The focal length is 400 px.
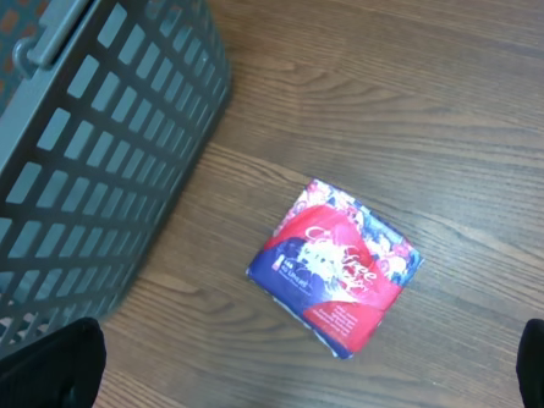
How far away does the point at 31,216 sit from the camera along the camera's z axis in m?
0.264

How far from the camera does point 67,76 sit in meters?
0.229

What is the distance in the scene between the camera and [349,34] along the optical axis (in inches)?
18.17

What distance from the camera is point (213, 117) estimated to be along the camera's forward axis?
43.9cm

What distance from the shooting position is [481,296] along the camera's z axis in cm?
38.6

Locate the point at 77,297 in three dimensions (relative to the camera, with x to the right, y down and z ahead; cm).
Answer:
(-16.9, 8.2, 36.1)

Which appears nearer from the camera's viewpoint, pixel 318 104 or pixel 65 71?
pixel 65 71

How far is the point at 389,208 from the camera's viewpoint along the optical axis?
421 mm

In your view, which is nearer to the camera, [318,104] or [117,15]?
[117,15]

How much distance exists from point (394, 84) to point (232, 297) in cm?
30.0

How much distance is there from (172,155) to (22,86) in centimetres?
18.5

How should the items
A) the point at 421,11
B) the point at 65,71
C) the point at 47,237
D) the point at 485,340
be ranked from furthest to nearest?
the point at 421,11, the point at 485,340, the point at 47,237, the point at 65,71

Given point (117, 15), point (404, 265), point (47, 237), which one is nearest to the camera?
point (117, 15)

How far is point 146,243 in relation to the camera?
439 millimetres

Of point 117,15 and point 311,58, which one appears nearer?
point 117,15

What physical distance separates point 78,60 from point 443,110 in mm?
354

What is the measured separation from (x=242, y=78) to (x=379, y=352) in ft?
1.141

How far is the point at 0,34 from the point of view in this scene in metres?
0.450

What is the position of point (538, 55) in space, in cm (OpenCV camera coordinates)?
(29.2, -16.3, 40.8)

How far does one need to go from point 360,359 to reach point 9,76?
1.650 feet

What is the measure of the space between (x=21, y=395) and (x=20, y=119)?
18.2cm

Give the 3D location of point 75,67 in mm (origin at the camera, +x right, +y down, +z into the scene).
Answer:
(-111, -78, 234)

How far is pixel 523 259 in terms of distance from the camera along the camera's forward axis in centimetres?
38.2
